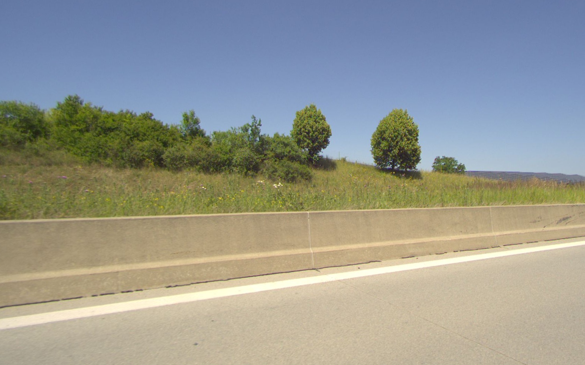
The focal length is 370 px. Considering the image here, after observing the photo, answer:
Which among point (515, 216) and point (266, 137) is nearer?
point (515, 216)

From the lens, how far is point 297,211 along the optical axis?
6228 mm

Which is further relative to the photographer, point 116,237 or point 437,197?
point 437,197

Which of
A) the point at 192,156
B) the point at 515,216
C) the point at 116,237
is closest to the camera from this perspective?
the point at 116,237

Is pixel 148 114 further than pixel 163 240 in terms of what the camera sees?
Yes

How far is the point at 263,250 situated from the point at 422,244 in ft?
11.4

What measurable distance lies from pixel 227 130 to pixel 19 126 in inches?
630

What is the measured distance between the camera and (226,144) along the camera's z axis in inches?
1370

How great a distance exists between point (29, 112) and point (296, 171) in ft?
75.3

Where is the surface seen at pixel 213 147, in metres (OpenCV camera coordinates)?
(-7.08, -3.02, 33.37)

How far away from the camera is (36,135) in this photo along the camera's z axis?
3153cm

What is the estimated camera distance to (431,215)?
25.0 ft

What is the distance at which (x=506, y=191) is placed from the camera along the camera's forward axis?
37.9ft

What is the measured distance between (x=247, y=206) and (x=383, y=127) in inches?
1589

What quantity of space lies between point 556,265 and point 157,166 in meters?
30.4

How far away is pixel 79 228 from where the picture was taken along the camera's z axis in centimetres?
482

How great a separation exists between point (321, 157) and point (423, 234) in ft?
112

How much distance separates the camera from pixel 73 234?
474 centimetres

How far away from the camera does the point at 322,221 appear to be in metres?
6.39

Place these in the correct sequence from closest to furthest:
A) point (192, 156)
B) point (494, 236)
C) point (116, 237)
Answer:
point (116, 237) < point (494, 236) < point (192, 156)

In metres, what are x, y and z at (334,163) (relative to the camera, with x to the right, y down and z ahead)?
(4.98, -2.12, 42.98)

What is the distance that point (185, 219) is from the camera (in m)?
5.30

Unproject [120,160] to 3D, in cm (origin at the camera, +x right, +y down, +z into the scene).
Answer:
(-1396, -170, 3076)
